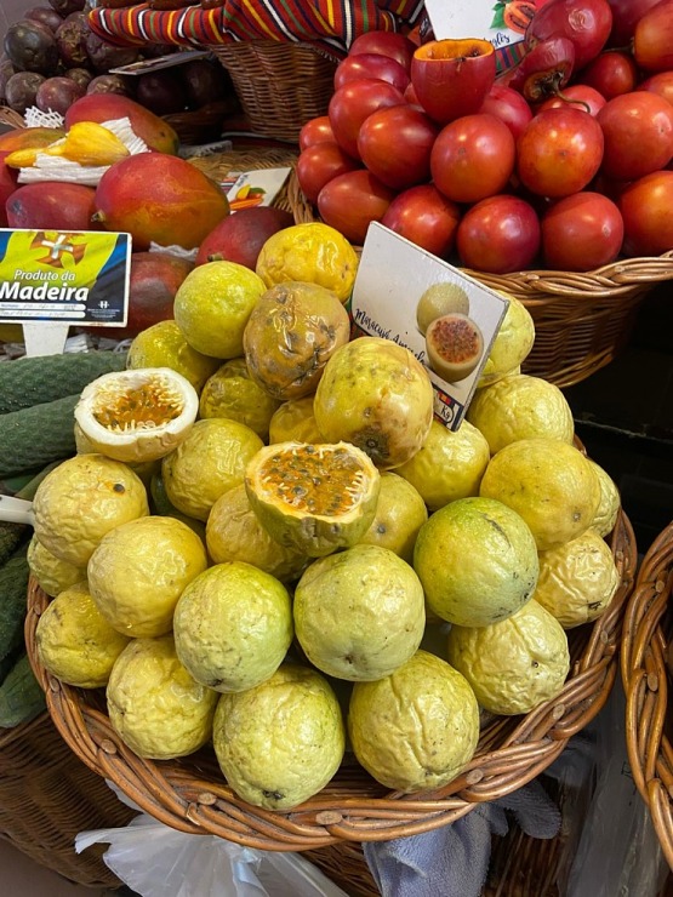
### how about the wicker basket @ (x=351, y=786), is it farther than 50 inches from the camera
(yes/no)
no

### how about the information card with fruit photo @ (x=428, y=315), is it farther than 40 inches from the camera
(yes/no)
no

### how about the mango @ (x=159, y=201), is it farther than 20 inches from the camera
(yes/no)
yes

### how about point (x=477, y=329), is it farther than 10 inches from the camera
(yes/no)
yes

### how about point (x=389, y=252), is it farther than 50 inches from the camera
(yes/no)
no

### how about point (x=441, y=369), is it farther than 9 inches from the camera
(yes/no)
yes

